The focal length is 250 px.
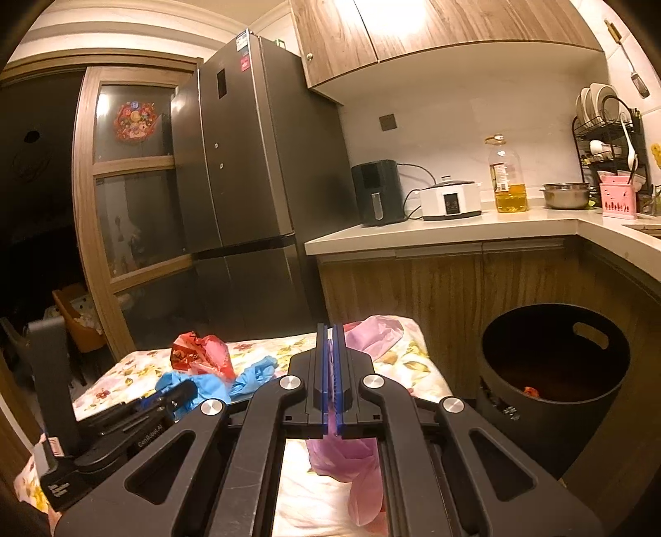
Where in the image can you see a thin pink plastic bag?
[355,466]

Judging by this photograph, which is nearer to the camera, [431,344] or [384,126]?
[431,344]

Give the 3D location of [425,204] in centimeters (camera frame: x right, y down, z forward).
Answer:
(40.4, -27.4, 98.9)

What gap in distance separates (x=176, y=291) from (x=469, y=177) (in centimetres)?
166.9

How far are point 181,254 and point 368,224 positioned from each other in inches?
41.80

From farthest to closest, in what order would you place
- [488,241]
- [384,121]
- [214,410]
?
[384,121]
[488,241]
[214,410]

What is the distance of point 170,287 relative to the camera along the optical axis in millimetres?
1213

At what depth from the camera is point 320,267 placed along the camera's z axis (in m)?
1.002

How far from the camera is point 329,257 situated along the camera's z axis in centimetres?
96.7

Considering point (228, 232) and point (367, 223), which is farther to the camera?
point (367, 223)

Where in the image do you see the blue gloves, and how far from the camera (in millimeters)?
(252, 371), 366 millimeters

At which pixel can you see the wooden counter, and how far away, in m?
(454, 235), 0.703 m

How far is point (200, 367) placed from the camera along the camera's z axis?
346 millimetres

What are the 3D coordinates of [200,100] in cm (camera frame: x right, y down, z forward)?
(-61.1, -81.2, 90.6)

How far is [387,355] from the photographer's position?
0.425m

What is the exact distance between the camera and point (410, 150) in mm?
1193

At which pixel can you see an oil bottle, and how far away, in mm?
(506, 177), 815 mm

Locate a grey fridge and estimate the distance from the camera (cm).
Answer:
(247, 186), 89.5 cm

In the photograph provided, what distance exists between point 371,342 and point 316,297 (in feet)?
2.911

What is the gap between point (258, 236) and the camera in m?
0.936

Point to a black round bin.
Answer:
[554, 371]

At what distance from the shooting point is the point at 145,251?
3.653 ft

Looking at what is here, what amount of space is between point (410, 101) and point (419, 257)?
92.5 cm
